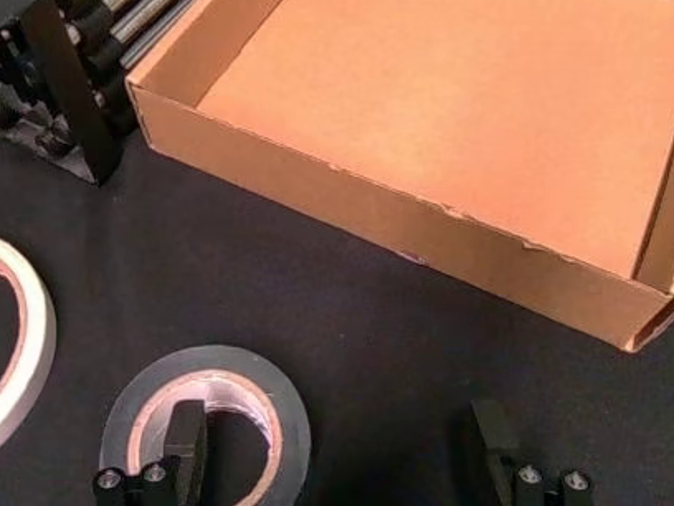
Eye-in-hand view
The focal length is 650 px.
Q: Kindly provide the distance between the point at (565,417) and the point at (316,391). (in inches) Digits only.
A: 3.1
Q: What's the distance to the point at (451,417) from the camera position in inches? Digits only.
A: 8.3
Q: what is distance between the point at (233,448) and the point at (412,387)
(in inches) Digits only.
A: 2.4
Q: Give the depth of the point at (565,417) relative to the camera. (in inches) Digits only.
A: 8.3
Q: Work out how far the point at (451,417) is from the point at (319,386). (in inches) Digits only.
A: 1.7
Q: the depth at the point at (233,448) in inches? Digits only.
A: 8.1
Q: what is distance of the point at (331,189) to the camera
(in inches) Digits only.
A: 9.0
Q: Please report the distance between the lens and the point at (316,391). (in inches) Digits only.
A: 8.5
